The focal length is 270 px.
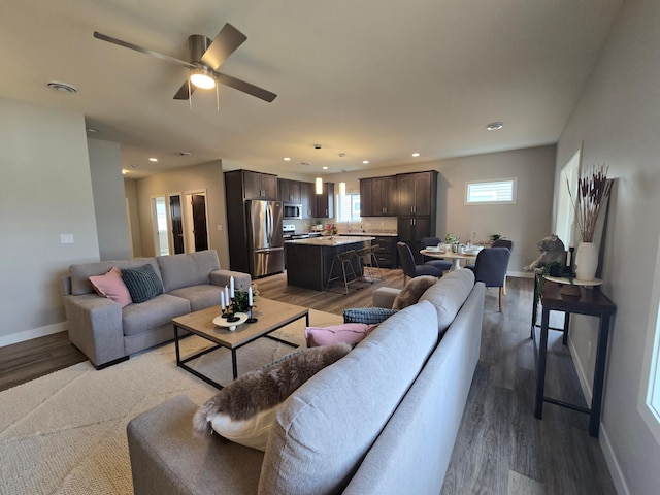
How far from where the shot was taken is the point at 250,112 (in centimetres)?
338

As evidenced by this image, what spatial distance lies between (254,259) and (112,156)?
3.01m

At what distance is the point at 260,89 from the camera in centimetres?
224

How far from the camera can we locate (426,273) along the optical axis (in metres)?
4.33

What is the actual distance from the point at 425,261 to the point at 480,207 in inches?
68.5

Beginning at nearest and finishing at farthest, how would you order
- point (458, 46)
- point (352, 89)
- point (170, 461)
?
point (170, 461) < point (458, 46) < point (352, 89)

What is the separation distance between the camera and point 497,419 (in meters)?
1.86

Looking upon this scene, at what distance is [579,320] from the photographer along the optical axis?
245cm

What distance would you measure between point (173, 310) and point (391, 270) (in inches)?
197

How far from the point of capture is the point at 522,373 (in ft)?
7.73

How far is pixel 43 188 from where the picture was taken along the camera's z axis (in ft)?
10.4

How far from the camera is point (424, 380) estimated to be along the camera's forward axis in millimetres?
1038

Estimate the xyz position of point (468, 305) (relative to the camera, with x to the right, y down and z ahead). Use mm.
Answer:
(937, 394, 1856)

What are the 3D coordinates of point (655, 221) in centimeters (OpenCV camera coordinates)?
(144, -12, 122)

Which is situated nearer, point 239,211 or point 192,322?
point 192,322

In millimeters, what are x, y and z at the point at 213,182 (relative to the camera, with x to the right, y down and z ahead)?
(-2653, -1497, 6285)

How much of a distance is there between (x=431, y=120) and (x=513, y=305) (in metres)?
2.92

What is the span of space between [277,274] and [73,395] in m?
4.59

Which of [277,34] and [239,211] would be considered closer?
[277,34]

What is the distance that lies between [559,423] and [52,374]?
4005 mm

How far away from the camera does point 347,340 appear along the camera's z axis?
136cm

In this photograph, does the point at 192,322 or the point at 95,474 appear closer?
the point at 95,474

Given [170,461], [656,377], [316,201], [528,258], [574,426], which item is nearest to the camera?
[170,461]
